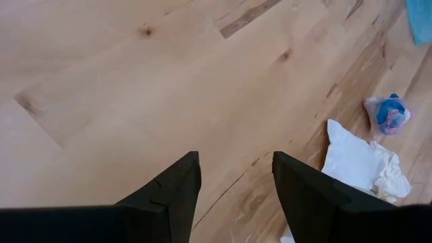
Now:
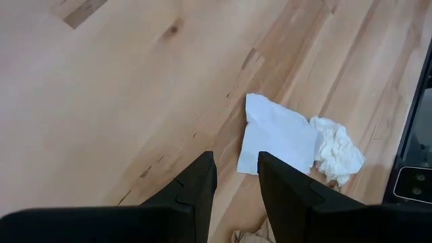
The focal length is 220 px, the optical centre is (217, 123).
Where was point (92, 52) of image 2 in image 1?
[233, 59]
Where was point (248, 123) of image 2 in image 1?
[330, 143]
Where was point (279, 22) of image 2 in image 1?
[354, 67]
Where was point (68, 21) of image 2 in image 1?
[222, 32]
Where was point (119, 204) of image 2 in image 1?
[235, 183]
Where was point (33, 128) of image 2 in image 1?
[189, 106]
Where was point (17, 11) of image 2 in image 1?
[194, 19]
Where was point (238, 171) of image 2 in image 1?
hidden
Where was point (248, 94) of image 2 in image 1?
[328, 120]
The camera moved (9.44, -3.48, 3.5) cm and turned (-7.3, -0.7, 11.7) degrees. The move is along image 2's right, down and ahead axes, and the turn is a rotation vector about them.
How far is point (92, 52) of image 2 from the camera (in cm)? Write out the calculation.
Same point in image 1: (233, 59)
Lens distortion: small
Without the rotation = (233, 59) rotated by (7.3, 0.7, -11.7) degrees = (220, 25)
Parallax in x = 220 - 92 = 128 px
Pixels from centre = 220 - 217 = 3 px
Depth = (focal length * move right - pixels from centre * move ahead) / parallax = (220 * 9.44 - 3 * 3.5) / 128 = (2076.8 - 10.5) / 128 = 2066.3 / 128 = 16.1 cm
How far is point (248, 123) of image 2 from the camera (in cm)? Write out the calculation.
Same point in image 1: (330, 143)
Lens distortion: small
Without the rotation = (330, 143) rotated by (7.3, 0.7, -11.7) degrees = (333, 91)
Parallax in x = 333 - 248 = 85 px
Pixels from centre = 333 - 217 = 116 px
Depth = (focal length * move right - pixels from centre * move ahead) / parallax = (220 * 9.44 - 116 * 3.5) / 85 = (2076.8 - 406) / 85 = 1670.8 / 85 = 19.7 cm
